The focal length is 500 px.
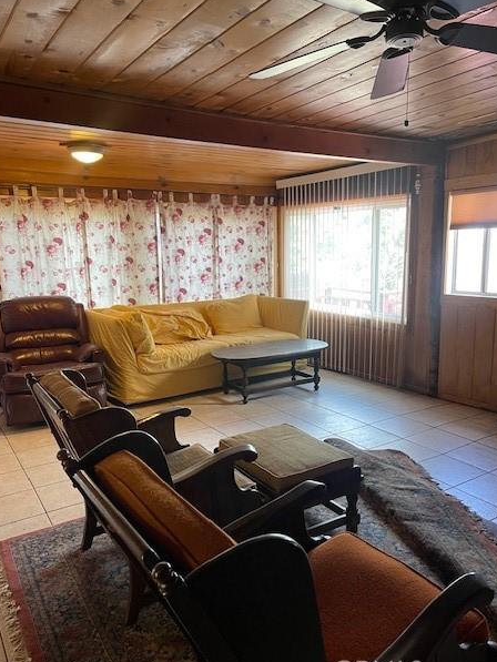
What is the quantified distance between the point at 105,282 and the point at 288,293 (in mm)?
2379

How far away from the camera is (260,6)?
6.17 feet

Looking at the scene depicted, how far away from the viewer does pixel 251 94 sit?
2910 mm

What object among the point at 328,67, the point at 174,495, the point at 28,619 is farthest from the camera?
the point at 328,67

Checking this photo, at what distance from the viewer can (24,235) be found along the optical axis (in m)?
5.07

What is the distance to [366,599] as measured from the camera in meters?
1.41

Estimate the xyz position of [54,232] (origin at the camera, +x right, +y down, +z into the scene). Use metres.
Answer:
(-2.00, -1.02, 5.22)

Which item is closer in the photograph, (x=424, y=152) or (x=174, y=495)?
(x=174, y=495)

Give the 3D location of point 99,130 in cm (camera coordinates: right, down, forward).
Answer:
(-83, -112, 281)

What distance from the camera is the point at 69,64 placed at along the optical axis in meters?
2.38

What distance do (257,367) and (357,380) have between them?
3.68 ft

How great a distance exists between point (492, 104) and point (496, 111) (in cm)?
22

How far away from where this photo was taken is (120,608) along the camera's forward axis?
2044mm

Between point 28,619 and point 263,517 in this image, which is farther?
point 28,619

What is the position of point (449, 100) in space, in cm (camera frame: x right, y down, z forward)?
(128, -146, 318)

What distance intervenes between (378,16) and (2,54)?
5.43 ft

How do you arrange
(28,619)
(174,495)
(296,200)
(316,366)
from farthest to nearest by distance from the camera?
(296,200) → (316,366) → (28,619) → (174,495)

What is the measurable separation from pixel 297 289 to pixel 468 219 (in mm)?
2465

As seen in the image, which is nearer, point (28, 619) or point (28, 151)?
point (28, 619)

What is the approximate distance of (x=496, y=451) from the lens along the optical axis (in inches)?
140

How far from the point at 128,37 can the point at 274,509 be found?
6.44 feet

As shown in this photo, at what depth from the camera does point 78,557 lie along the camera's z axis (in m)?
2.38

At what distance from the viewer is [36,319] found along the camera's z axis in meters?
4.70
